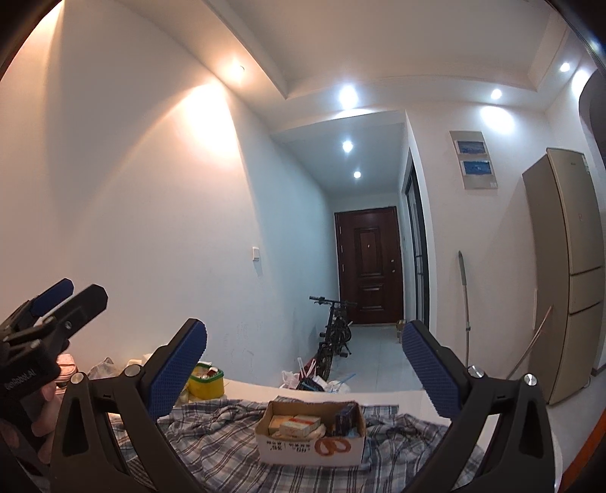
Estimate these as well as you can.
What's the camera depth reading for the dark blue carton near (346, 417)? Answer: 1.2 feet.
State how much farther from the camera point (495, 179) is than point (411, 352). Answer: 3.9 feet.
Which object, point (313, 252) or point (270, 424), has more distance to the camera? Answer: Point (313, 252).
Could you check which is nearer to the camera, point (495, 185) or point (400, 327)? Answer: Point (495, 185).
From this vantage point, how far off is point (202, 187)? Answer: 3.8 feet.
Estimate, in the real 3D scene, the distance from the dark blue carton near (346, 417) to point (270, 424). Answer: 0.6 feet.
